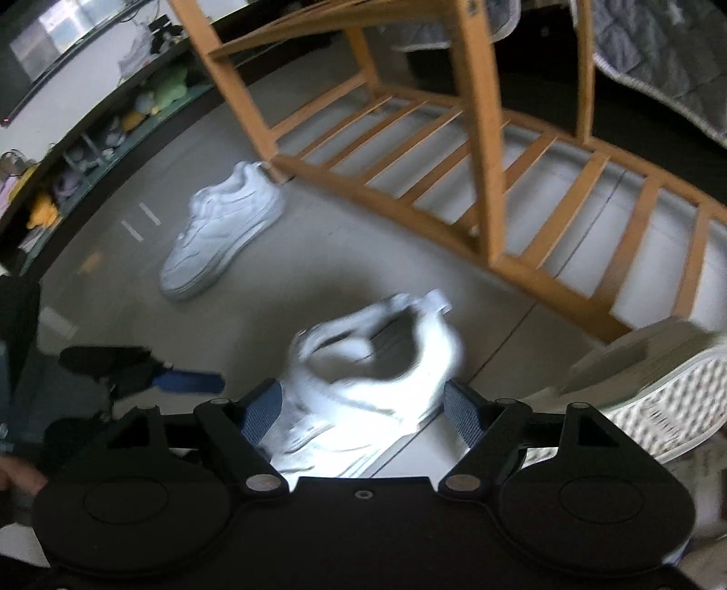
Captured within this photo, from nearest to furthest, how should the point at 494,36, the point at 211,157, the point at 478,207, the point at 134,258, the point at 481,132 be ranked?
1. the point at 481,132
2. the point at 478,207
3. the point at 494,36
4. the point at 134,258
5. the point at 211,157

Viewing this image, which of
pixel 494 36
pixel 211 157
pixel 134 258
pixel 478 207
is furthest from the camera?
pixel 211 157

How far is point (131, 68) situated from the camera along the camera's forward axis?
2.545ft

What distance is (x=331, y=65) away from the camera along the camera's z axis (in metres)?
0.820

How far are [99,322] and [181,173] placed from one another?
1.381ft

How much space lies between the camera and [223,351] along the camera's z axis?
0.361 meters

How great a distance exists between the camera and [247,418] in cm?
9.4

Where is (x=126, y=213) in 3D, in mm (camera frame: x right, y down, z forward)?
(-652, -252, 737)

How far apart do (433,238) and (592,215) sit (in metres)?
0.191

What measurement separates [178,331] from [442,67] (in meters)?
0.584

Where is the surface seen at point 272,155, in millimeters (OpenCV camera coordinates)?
(-136, -217, 448)

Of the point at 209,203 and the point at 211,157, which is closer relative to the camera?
the point at 209,203

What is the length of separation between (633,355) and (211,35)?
528mm

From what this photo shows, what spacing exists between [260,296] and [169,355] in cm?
15.2

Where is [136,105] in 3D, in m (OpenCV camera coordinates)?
(-0.848, -0.738, 0.876)

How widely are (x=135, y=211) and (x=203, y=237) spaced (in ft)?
1.776

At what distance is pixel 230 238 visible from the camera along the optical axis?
1.310 ft

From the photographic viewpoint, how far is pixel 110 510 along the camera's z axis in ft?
0.127

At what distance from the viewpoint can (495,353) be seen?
0.261 meters

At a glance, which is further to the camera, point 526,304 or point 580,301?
point 526,304

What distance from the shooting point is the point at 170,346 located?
39.8cm

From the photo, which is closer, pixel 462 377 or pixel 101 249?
pixel 462 377

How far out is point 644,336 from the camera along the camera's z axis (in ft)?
0.425
